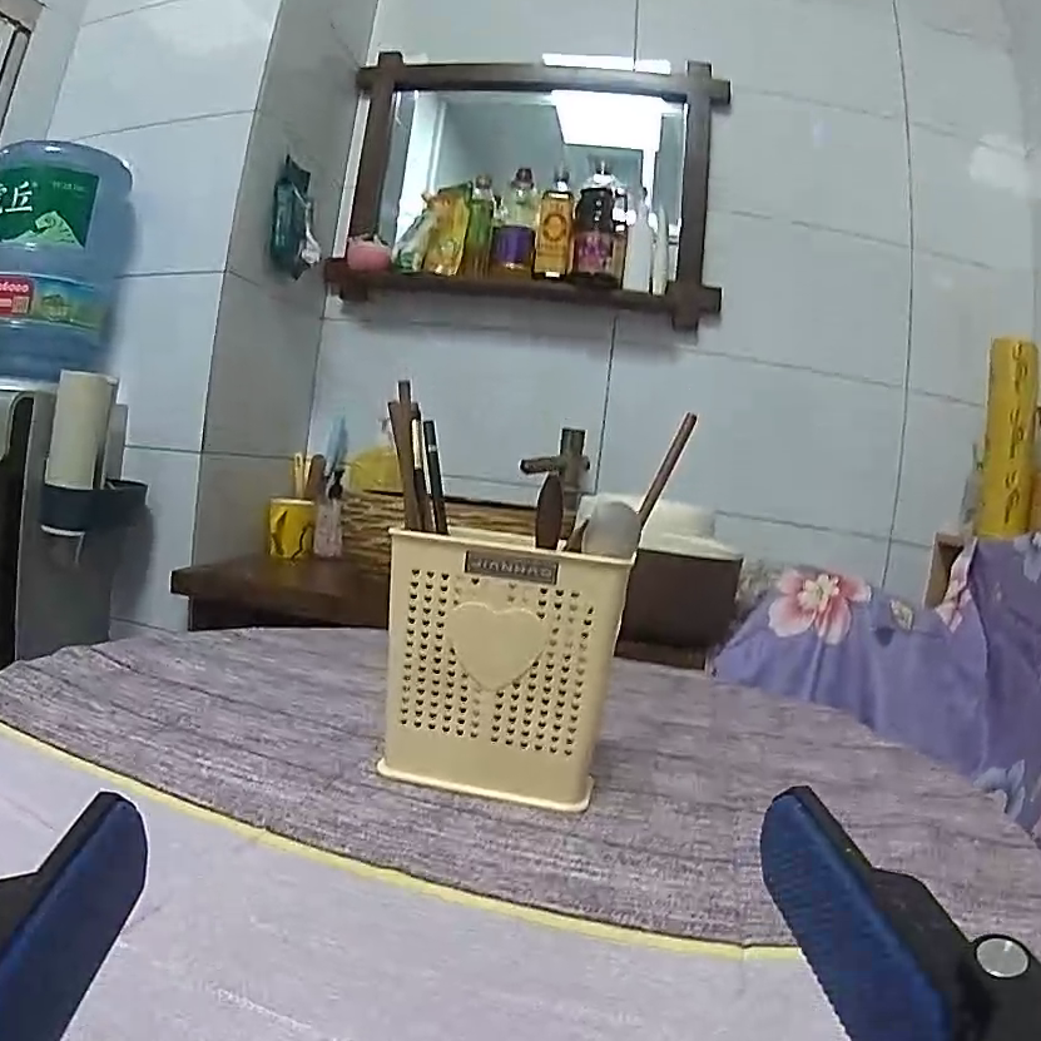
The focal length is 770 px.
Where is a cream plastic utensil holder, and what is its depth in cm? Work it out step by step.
Location: (502, 630)
Edges: (388, 646), (606, 686)
Apparent size = sqrt((606 - 388)**2 + (686 - 646)**2) = 222 px
Physical size ~ 12.9 cm
Depth = focal length * physical size / apparent size = 770 * 12.9 / 222 = 44.7 cm
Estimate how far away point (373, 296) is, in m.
1.484
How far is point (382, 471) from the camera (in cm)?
144.7
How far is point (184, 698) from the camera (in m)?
0.558
